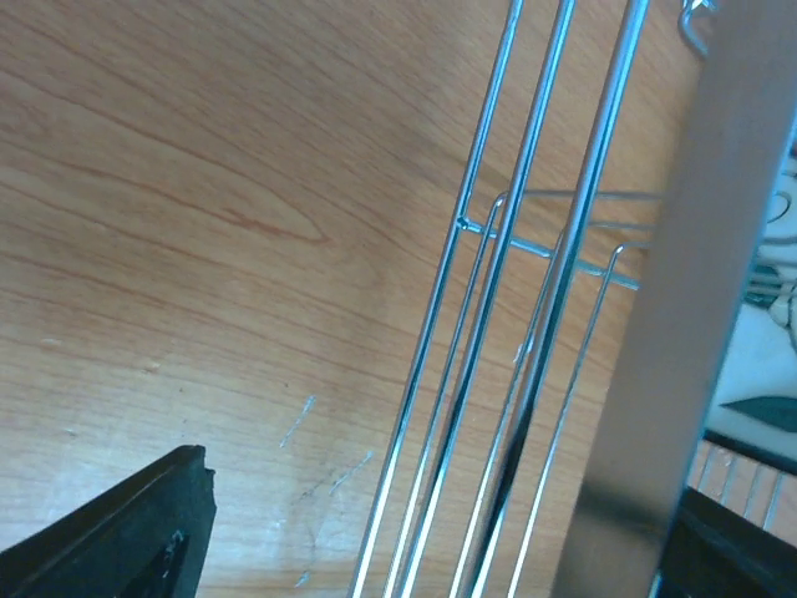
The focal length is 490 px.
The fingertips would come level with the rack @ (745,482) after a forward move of 17 cm.
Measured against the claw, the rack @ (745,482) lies right.
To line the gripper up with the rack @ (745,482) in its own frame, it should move 23 cm to the right and 17 cm down.
